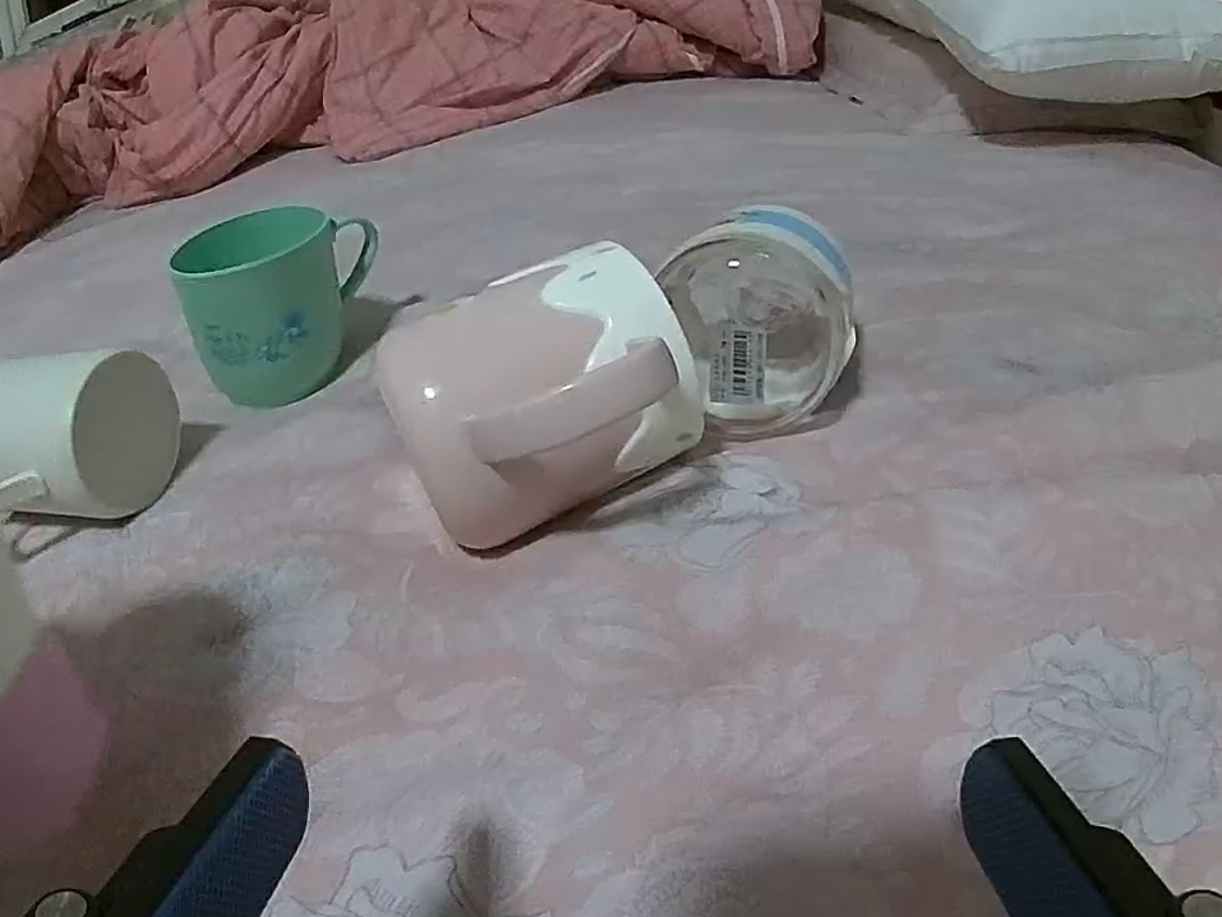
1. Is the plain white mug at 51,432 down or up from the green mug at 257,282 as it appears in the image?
down
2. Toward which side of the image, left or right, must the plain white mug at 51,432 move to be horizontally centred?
right
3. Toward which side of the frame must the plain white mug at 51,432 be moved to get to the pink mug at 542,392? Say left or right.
right
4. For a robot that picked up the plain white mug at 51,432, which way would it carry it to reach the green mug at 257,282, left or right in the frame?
right
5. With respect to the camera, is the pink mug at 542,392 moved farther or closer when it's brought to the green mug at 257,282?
farther
